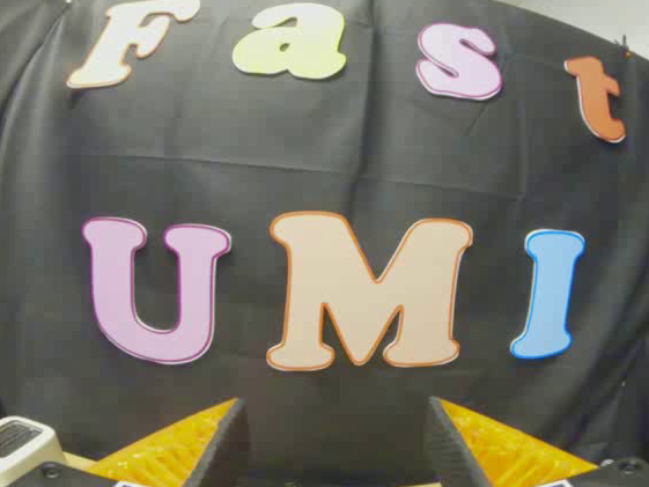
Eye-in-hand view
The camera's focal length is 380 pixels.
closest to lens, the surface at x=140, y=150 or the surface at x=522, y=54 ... surface at x=140, y=150
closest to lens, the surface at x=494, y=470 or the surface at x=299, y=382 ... surface at x=494, y=470
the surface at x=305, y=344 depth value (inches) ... 25
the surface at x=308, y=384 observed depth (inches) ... 25
